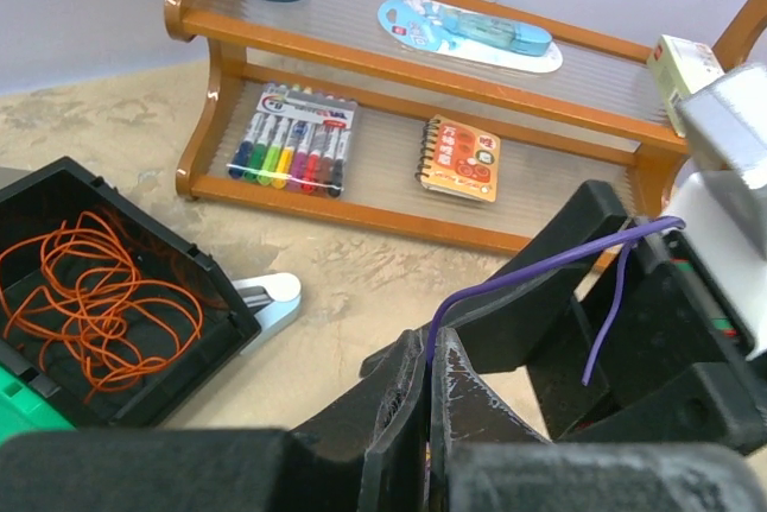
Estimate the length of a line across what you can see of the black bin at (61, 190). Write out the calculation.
True span ≈ 12.3 cm
Opposite edges: (19, 378), (148, 216)
Span in the image = √((148 − 19)² + (378 − 216)²) = 207 px
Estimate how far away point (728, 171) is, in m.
0.130
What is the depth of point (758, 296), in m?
0.148
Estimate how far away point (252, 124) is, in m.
0.491
